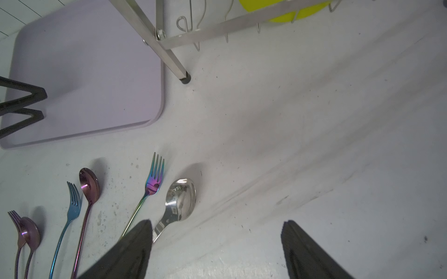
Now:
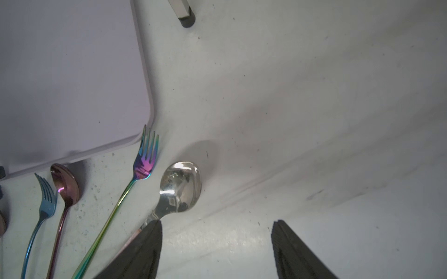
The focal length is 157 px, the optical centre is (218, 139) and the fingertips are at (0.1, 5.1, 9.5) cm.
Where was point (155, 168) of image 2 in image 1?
[161, 185]
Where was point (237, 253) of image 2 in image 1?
[227, 253]
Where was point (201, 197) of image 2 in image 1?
[196, 207]
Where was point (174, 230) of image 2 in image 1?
[177, 237]
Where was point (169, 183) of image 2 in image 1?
[173, 196]
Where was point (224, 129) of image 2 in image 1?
[213, 153]
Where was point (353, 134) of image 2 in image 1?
[305, 152]
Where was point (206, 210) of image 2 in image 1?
[201, 217]
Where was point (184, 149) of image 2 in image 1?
[183, 170]
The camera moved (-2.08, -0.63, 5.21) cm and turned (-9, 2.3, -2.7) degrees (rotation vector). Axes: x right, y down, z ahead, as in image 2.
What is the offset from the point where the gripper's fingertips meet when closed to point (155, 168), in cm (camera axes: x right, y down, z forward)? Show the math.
Same point in image 1: (161, 185)
Lens distortion: small, but non-square pixels can throw off triangulation
Estimated depth ≈ 16.5 cm
Right of the camera ≈ -6.7 cm
Down from the camera ≈ 2.9 cm
Offset = (right, down, depth) − fingertips = (-6.7, 2.9, 16.5) − (0.1, 5.1, 9.5) = (-6.8, -2.2, 7.0) cm
Between the fingers? no
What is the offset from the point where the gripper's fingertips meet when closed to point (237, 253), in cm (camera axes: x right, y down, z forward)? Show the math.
Same point in image 1: (227, 253)
Lens distortion: small
Corrected for the turn = (227, 253) rotated by (9, -2.3, 2.7) degrees = (216, 219)
Parallax in y = 219 − 253 = -34 px
Pixels from centre = 219 − 139 = 80 px
Depth = (focal length × move down − pixels from centre × move ahead) ÷ parallax = (157 × (-0.63) − 80 × 5.21) ÷ (-34) = (-98.91 − 416.8) ÷ (-34) = -515.71 ÷ (-34) = 15.2 cm
Right of the camera ≈ 1.8 cm
Down from the camera ≈ 10.4 cm
Offset = (right, down, depth) − fingertips = (1.8, 10.4, 15.2) − (0.1, 5.1, 9.5) = (1.7, 5.3, 5.7) cm
Between the fingers? no
